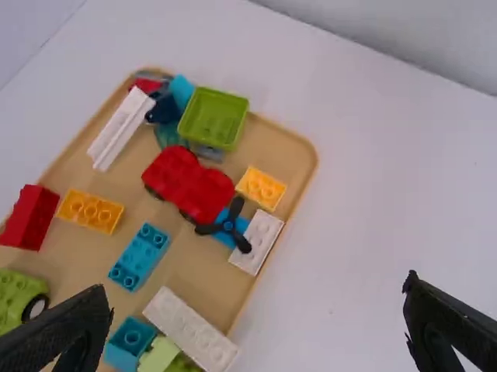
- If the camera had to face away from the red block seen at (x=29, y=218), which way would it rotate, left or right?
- right
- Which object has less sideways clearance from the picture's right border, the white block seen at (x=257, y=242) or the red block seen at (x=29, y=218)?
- the white block
